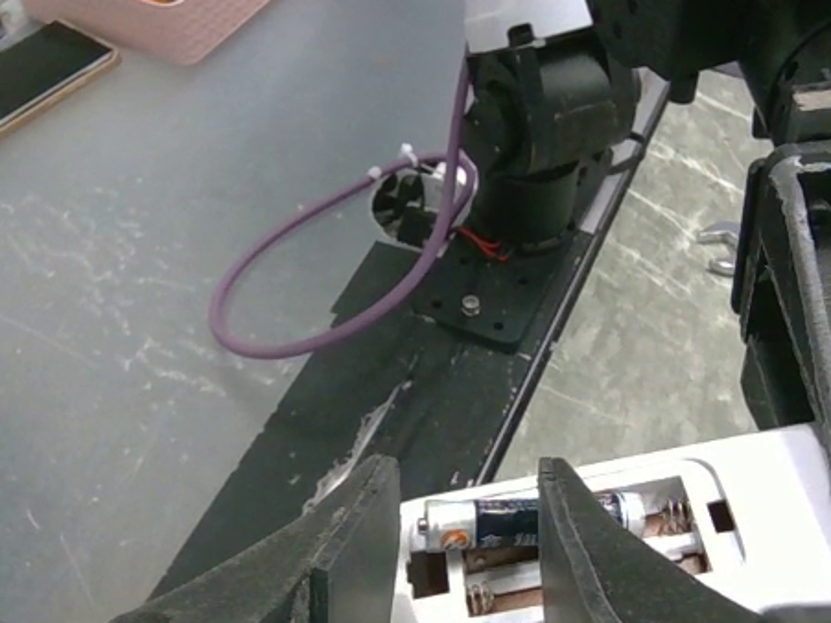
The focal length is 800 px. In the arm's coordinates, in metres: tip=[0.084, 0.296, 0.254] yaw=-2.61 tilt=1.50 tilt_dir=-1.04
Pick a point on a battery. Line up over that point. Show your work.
Battery: at (483, 524)
Going straight down, the gripper lands at: (464, 488)
Offset right in the image ~ 0.004 m
Offset up in the image ~ -0.007 m
Image right, in the arm's axes = (cos(yaw), sin(yaw)) = (cos(-2.61), sin(-2.61)) = (-0.862, -0.507)
Image up, in the arm's axes = (-sin(yaw), cos(yaw)) = (0.507, -0.862)
Move = offset right * image right + offset up * image up = 0.004 * (-0.862, -0.507) + (-0.007) * (0.507, -0.862) = (-0.007, 0.004) m
New position = tip + move = (0.084, 0.296) + (-0.007, 0.004) = (0.077, 0.300) m
Length of the move = sqrt((-0.007)**2 + 0.004**2) = 0.008 m
Already lined up (within 0.02 m)? 0.008 < 0.02, so yes
